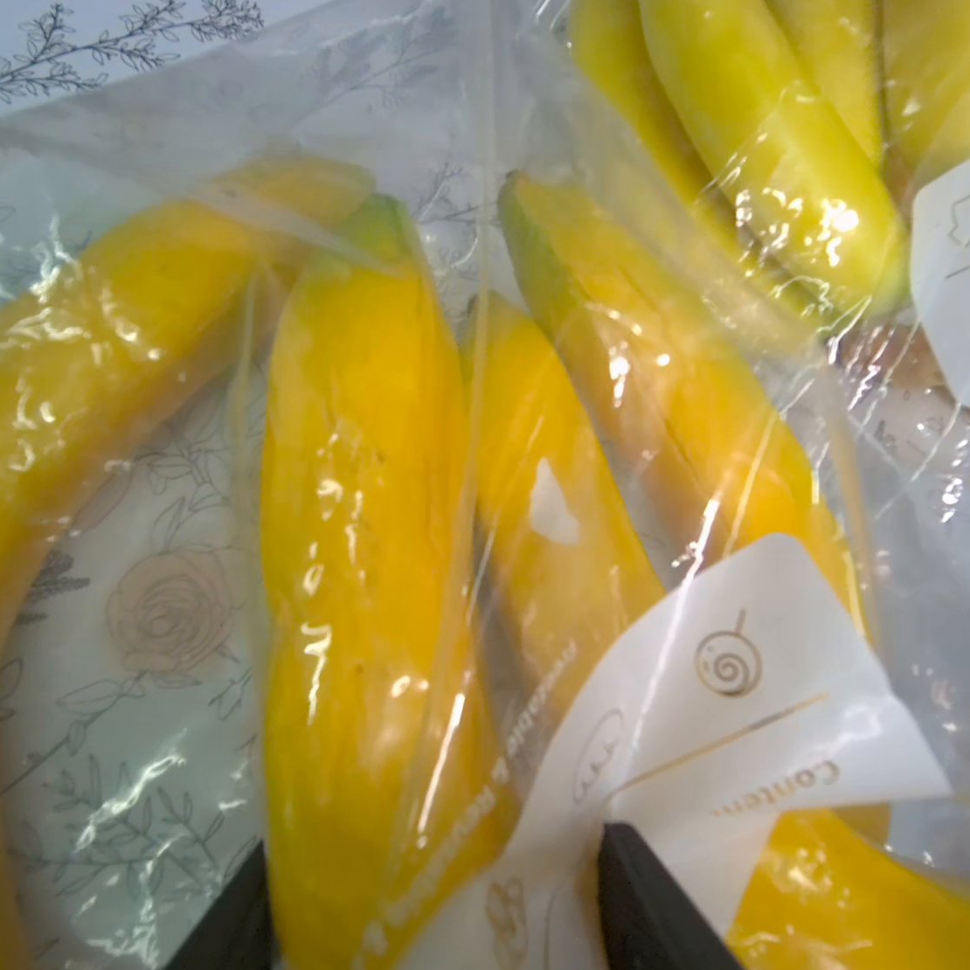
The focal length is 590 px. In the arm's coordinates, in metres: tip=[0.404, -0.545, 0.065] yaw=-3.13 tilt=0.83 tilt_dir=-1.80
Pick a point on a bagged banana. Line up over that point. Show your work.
Bagged banana: at (363, 543)
Spot straight below the gripper: (395, 819)
Gap right in the picture ≈ -0.017 m
Gap up in the picture ≈ 0.042 m
Picture right, in the arm's axes = (cos(yaw), sin(yaw)) = (cos(-3.13), sin(-3.13)) = (-1.000, -0.012)
Picture up, in the arm's axes = (-sin(yaw), cos(yaw)) = (0.012, -1.000)
Move = gap right * picture right + gap up * picture up = -0.017 * (-1.000, -0.012) + 0.042 * (0.012, -1.000) = (0.018, -0.042) m
Goal = tip + move = (0.404, -0.545) + (0.018, -0.042) = (0.422, -0.587) m
Distance to move = sqrt(0.018^2 + (-0.042)^2) = 0.046 m
Lined up before moving (within 0.02 m)? 0.046 >= 0.02, so no
